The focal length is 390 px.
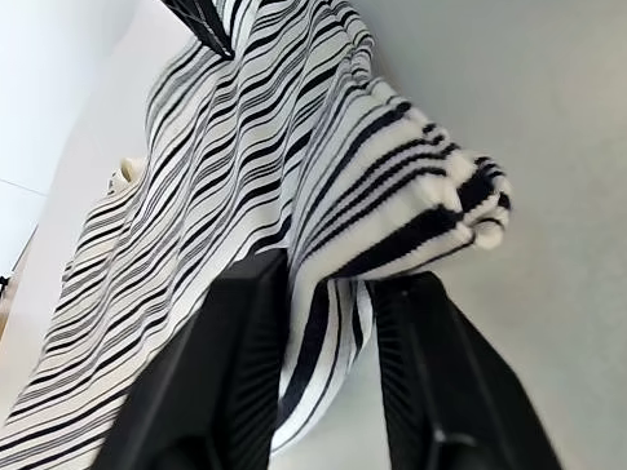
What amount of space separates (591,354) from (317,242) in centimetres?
7.2

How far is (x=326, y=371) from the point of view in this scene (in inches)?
3.67

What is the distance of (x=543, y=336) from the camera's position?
9.6 centimetres

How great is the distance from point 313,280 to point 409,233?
2.2 centimetres

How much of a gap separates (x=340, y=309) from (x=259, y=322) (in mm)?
24

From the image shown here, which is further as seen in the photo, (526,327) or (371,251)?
(526,327)

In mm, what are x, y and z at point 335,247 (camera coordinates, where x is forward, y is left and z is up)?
(75, -4, -2)

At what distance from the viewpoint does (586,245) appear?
9.8 centimetres

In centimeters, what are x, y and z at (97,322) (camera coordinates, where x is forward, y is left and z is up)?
(24.3, 12.8, -5.2)

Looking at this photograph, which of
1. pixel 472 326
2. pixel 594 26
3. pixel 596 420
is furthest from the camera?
pixel 594 26

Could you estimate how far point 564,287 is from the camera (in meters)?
0.098

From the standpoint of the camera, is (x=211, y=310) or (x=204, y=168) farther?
(x=204, y=168)

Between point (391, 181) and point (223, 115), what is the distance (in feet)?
0.494

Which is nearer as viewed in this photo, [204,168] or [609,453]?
[609,453]

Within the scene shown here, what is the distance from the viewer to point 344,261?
0.242 feet

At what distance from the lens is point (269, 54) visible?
0.187 meters

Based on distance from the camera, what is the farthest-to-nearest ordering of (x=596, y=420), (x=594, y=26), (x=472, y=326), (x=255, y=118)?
(x=255, y=118) > (x=594, y=26) > (x=596, y=420) > (x=472, y=326)

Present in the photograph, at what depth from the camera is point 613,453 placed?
0.264ft

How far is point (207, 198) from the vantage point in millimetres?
187

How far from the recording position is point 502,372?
59mm

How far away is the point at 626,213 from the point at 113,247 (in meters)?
0.276

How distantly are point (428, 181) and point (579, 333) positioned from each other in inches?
2.49

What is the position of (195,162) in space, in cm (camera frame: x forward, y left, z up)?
(20.7, 6.0, 3.8)
